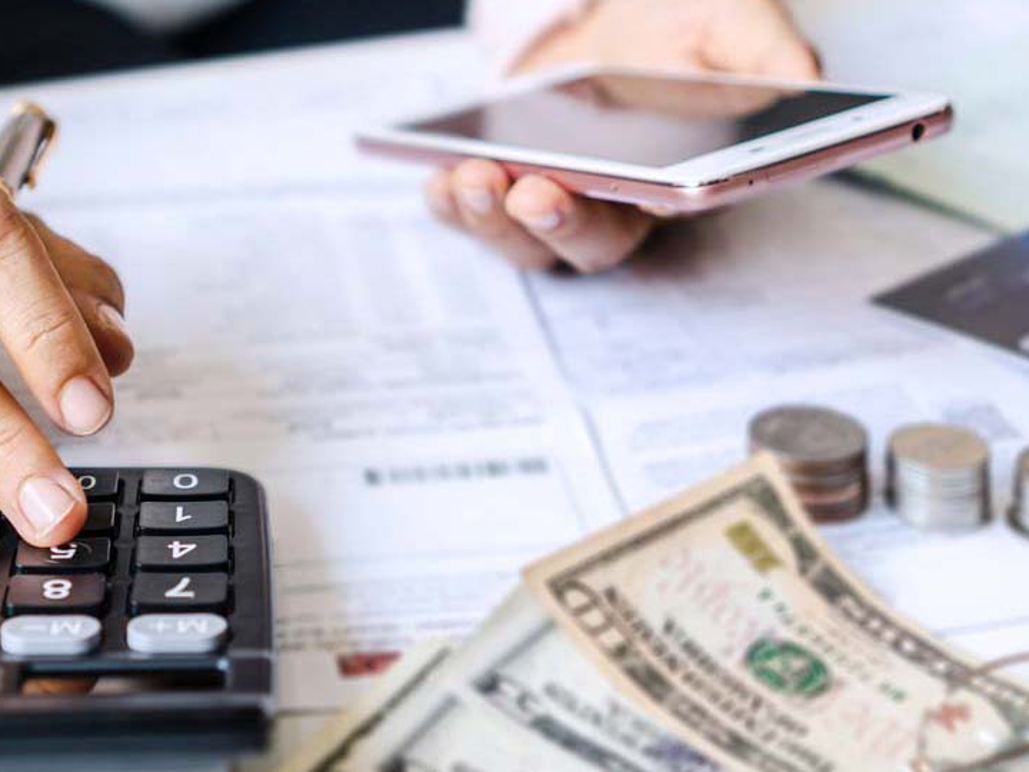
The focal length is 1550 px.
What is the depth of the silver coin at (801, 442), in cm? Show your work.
Edge pixels: (747, 442), (868, 433)
Physical size across the view ≈ 3.5 cm
Size in pixels = √((868 - 747)² + (442 - 433)²) = 121 px
Depth = focal length × physical size / size in pixels = 1550 × 3.5 / 121 = 44.8 cm
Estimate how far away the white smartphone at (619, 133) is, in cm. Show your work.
Edge pixels: (356, 141), (954, 111)
Physical size across the view ≈ 19.7 cm
Size in pixels = √((954 - 356)² + (141 - 111)²) = 599 px
Depth = focal length × physical size / size in pixels = 1550 × 19.7 / 599 = 51.0 cm
